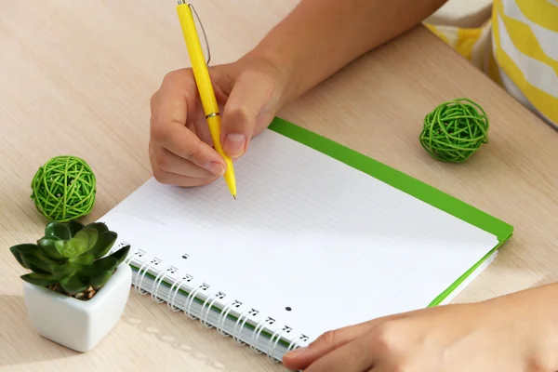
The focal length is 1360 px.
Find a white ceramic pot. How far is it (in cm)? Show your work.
Position in the image: (79, 312)
Opposite edges: (33, 323), (127, 298)
Span in the image = sqrt((127 - 33)**2 + (323 - 298)**2) = 97 px
True span ~ 5.9 cm
Distance = focal length * true span / span in the image = 1360 * 5.9 / 97 = 82.7 cm
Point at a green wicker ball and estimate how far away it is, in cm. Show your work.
Position in the image: (455, 130)
Opposite edges: (424, 148), (485, 112)
Span in the image = sqrt((485 - 424)**2 + (148 - 112)**2) = 71 px
True span ~ 5.0 cm
Distance = focal length * true span / span in the image = 1360 * 5.0 / 71 = 95.8 cm
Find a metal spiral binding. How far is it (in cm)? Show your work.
Position in the image: (208, 307)
Opposite edges: (119, 245), (296, 348)
Span in the image = sqrt((296 - 119)**2 + (348 - 245)**2) = 205 px
True span ~ 12.9 cm
Distance = focal length * true span / span in the image = 1360 * 12.9 / 205 = 85.6 cm
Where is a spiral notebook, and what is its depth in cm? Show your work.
Position in the image: (300, 244)
Opposite edges: (116, 246), (510, 235)
Span in the image = sqrt((510 - 116)**2 + (246 - 235)**2) = 394 px
True span ~ 26.1 cm
Distance = focal length * true span / span in the image = 1360 * 26.1 / 394 = 90.1 cm
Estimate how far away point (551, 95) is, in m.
1.041
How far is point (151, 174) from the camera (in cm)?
96.3
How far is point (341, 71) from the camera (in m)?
1.056
